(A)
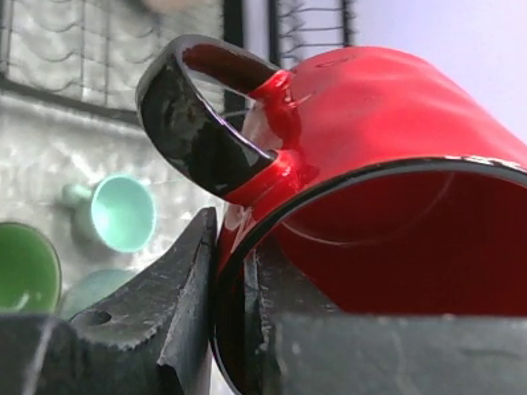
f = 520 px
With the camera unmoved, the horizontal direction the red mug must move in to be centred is left.
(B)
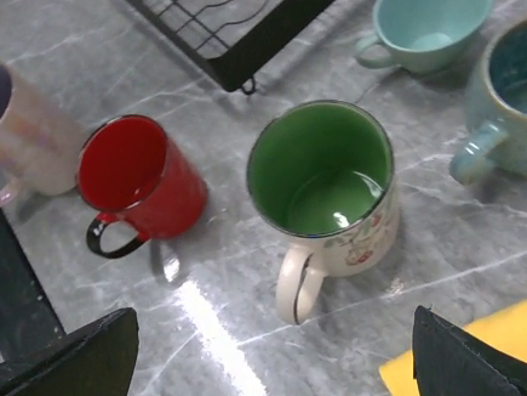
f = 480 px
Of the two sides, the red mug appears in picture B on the left.
